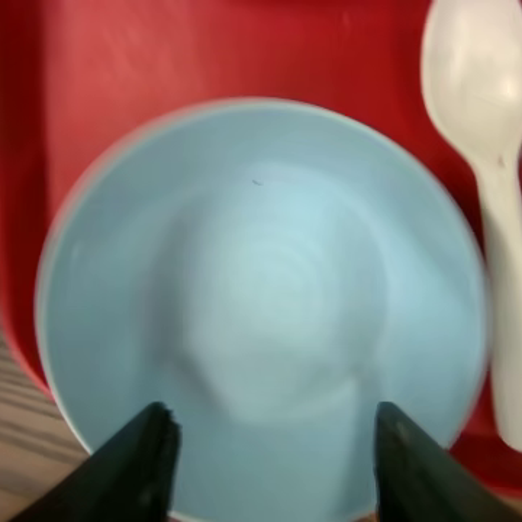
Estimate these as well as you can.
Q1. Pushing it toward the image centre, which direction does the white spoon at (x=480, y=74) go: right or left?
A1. left

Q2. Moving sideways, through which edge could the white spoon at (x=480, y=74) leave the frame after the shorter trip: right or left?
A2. right

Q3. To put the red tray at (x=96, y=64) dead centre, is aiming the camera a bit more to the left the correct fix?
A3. yes

